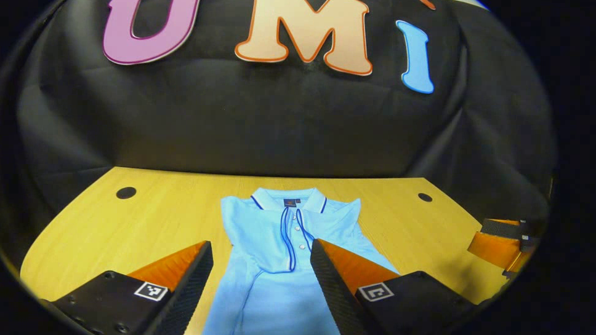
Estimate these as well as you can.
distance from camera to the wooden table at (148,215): 288 mm
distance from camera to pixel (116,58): 221 mm
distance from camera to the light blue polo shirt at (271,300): 202 mm
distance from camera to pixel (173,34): 248 mm
